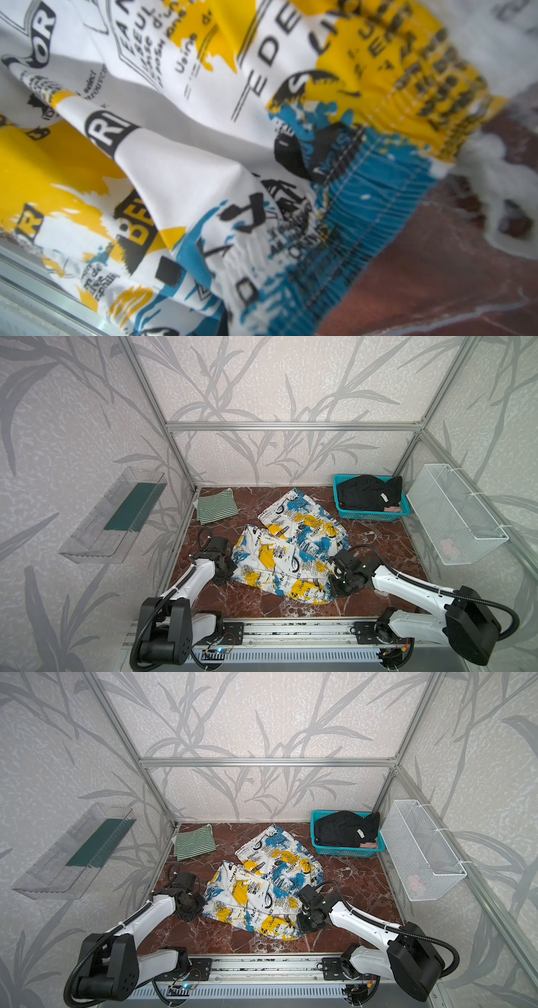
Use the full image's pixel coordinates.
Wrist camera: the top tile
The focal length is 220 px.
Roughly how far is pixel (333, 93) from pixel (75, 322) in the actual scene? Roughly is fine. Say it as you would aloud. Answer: Twenty-six centimetres.
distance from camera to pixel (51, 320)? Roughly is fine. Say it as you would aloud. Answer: Eighteen centimetres.
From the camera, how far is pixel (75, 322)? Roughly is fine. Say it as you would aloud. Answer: Eighteen centimetres.
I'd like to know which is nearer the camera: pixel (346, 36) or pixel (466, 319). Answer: Pixel (346, 36).
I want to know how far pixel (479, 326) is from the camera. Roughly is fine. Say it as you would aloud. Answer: Eleven centimetres.
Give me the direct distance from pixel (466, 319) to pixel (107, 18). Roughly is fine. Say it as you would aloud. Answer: Eighteen centimetres.
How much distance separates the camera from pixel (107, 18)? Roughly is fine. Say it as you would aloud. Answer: Seven centimetres.
